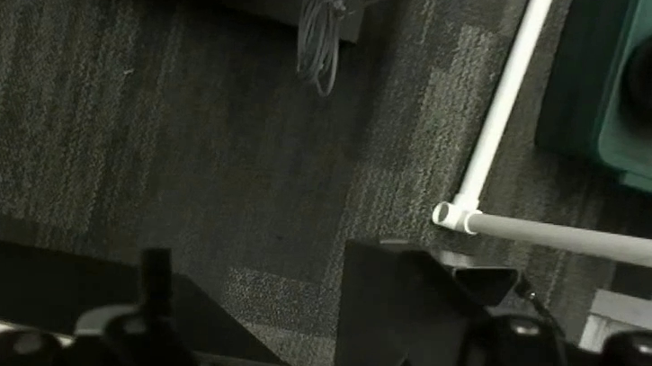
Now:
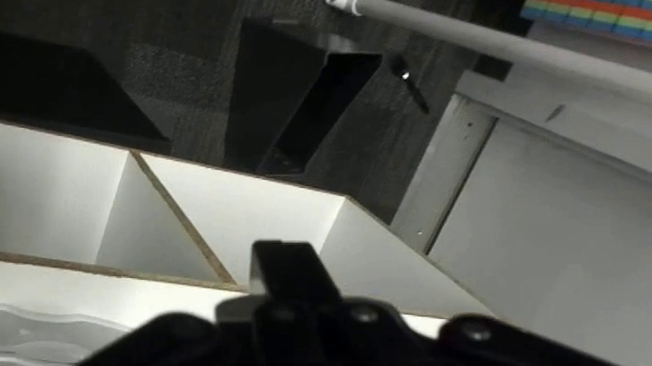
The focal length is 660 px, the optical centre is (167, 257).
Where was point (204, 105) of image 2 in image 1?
[309, 330]
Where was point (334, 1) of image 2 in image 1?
[442, 221]
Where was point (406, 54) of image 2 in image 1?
[529, 274]
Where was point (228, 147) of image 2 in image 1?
out of view
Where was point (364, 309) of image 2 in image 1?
on the gripper
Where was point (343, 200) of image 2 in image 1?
out of view
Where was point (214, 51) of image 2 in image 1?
[317, 274]
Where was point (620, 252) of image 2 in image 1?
out of view
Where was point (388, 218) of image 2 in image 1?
out of view
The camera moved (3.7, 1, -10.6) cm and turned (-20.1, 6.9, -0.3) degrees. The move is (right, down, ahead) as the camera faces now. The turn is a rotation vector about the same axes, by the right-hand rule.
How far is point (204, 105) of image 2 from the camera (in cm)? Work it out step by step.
Match in image 1: (309, 330)
Lens distortion: small
Corrected for the turn = (309, 330) rotated by (20.1, -6.9, 0.3) degrees = (229, 96)
Disparity in x = 229 - 204 = 25 px
Pixels from centre = 229 - 167 = 62 px
Depth = (focal length · move right - pixels from centre · move ahead) / disparity = (660 · 3.7 - 62 · (-10.6)) / 25 = (2442 - (-657.2)) / 25 = 3099.2 / 25 = 124.0 cm
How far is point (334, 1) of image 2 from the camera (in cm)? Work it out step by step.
Match in image 1: (442, 221)
Lens distortion: small
Corrected for the turn = (442, 221) rotated by (20.1, -6.9, 0.3) degrees = (372, -18)
Disparity in x = 372 - 334 = 38 px
Pixels from centre = 372 - 167 = 205 px
Depth = (focal length · move right - pixels from centre · move ahead) / disparity = (660 · 3.7 - 205 · (-10.6)) / 38 = (2442 - (-2173)) / 38 = 4615 / 38 = 121.4 cm
